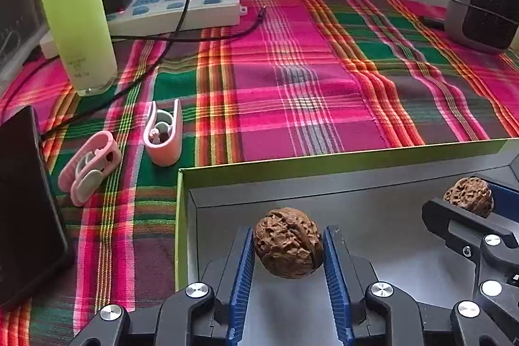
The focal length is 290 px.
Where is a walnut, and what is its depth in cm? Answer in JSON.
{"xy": [288, 245], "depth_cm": 10.4}
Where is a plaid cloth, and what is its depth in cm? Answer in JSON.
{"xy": [335, 71], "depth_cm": 23.8}
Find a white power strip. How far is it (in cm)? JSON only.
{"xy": [216, 5], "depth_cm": 26.4}
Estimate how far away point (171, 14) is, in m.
0.255
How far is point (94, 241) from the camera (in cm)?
13.3
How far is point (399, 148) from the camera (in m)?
0.143
